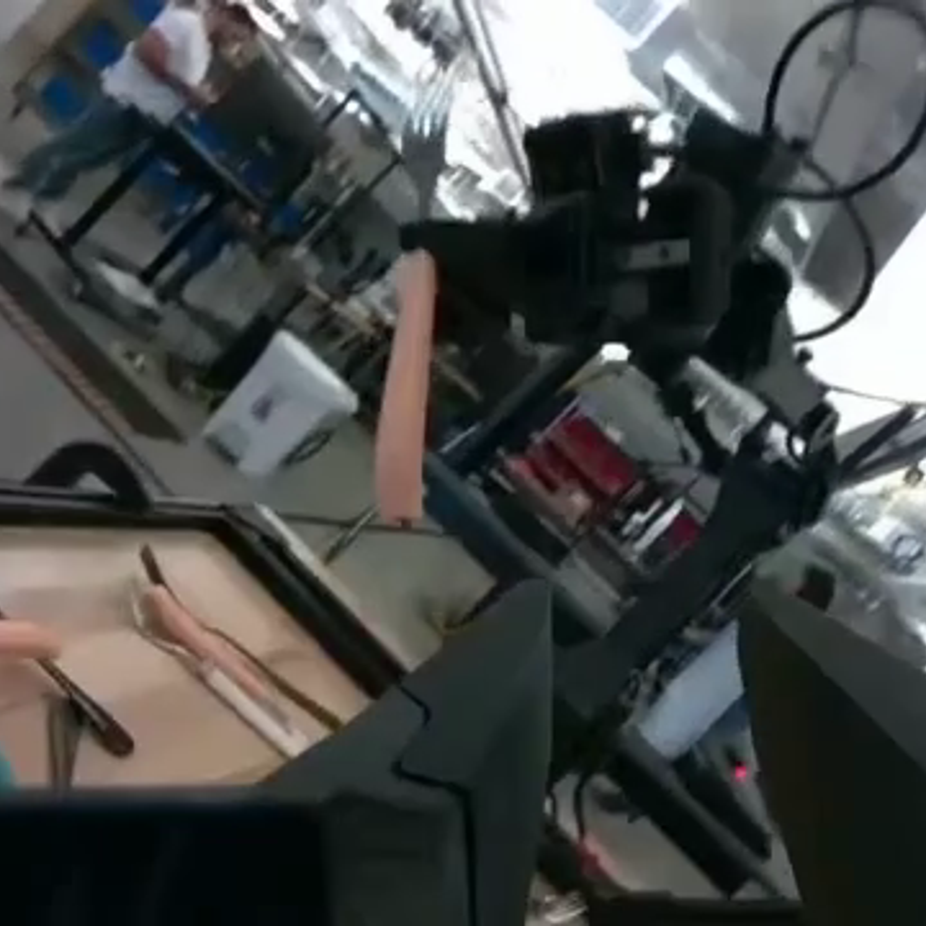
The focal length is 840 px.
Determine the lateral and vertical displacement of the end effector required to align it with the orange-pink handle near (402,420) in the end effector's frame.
left by 0.078 m, down by 0.037 m
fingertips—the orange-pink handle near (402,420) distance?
0.233 m
